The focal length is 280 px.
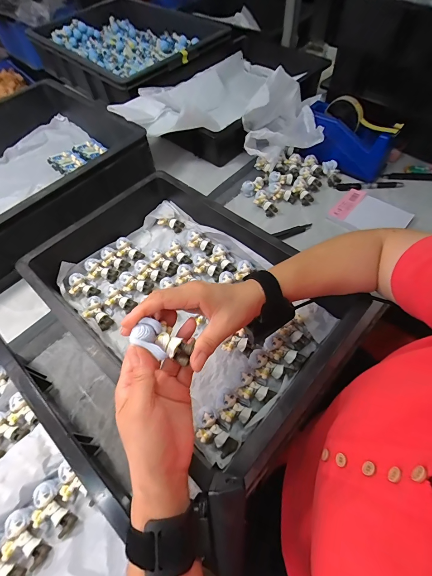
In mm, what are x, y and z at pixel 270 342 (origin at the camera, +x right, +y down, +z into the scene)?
(81, 82, 416)

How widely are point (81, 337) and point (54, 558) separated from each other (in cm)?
23.9

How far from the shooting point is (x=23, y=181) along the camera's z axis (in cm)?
69.6

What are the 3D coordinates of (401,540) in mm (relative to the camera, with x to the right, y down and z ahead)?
(124, 169, 186)

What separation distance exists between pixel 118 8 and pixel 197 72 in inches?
18.89

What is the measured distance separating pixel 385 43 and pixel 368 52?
0.04m

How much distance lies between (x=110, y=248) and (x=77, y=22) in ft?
2.77

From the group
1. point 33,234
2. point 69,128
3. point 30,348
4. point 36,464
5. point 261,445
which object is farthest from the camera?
point 69,128

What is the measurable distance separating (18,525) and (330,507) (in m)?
0.34

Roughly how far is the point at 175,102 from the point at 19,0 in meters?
1.29

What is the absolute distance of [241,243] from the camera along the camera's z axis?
47.8 centimetres

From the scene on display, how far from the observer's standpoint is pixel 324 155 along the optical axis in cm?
57.0

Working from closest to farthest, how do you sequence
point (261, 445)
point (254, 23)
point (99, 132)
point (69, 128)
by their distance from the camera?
1. point (261, 445)
2. point (99, 132)
3. point (69, 128)
4. point (254, 23)

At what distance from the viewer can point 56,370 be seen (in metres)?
0.44

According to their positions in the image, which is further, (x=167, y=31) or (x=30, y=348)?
(x=167, y=31)

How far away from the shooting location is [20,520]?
0.32m

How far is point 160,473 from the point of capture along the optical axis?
215 mm

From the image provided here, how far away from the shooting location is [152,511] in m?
0.21

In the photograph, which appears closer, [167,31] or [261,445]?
[261,445]

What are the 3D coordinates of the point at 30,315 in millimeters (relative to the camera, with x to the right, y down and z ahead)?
(-329, 49, 492)

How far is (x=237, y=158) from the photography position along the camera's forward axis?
644mm

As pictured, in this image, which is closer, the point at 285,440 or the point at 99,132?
the point at 285,440

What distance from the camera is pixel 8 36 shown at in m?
1.41
